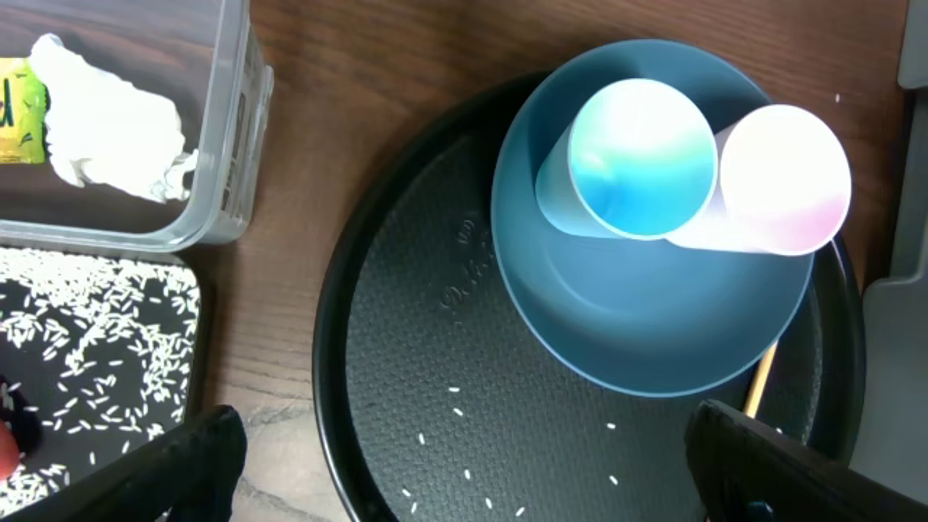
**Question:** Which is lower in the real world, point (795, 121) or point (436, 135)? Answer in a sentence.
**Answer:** It's point (436, 135).

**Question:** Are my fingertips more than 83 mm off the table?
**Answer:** Yep

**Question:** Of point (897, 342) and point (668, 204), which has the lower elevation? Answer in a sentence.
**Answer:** Point (897, 342) is lower.

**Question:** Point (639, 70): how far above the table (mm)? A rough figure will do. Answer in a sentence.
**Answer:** Its height is 39 mm.

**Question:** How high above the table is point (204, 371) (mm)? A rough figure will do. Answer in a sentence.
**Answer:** It's 0 mm up.

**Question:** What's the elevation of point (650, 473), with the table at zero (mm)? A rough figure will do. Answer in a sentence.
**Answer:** Its height is 0 mm.

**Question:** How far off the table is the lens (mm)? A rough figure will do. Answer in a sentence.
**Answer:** It's 287 mm up.

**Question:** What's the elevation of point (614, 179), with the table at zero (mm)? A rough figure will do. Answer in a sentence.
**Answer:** Its height is 40 mm.

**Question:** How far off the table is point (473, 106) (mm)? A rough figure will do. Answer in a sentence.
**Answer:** It's 19 mm up.

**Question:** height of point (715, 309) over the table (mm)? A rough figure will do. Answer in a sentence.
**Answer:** Its height is 20 mm.

